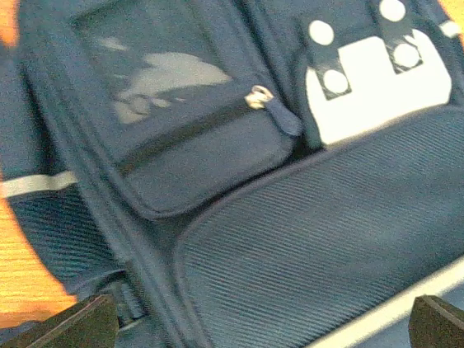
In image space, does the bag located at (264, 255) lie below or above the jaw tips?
Above.

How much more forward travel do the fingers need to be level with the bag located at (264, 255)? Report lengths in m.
About 0.08 metres.

